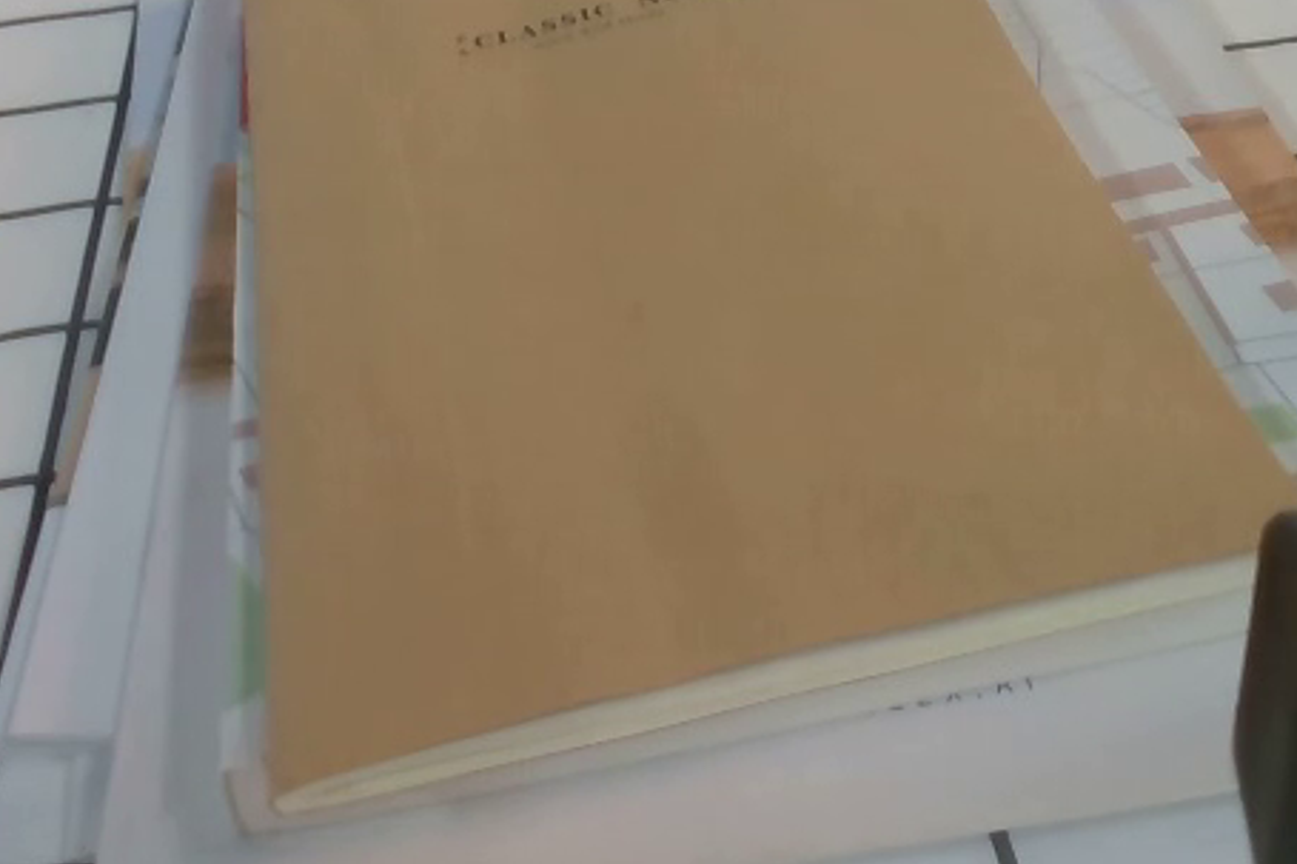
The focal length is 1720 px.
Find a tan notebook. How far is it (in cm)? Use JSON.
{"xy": [716, 332], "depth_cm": 26.9}
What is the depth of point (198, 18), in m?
0.393
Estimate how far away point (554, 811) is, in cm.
23.5
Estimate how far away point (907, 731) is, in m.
0.241
